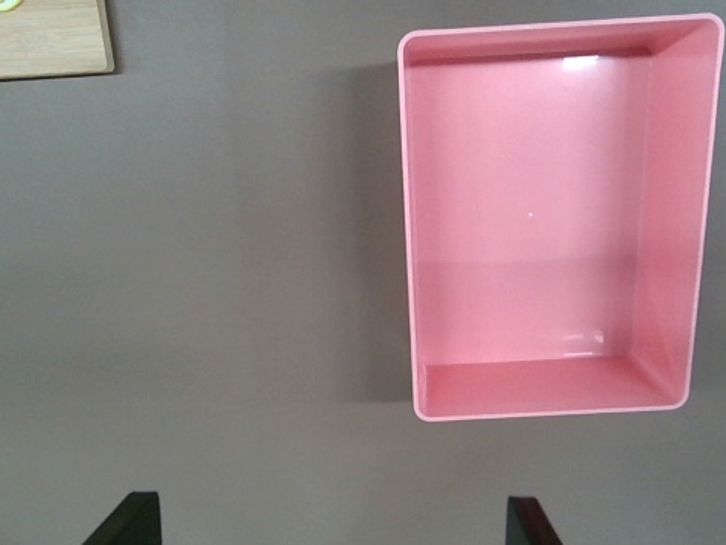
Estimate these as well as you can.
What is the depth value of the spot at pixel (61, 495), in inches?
26

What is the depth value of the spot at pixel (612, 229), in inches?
22

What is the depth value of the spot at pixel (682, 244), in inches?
19

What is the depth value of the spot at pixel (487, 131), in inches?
22

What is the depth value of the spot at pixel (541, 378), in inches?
22

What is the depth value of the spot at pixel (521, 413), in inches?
20

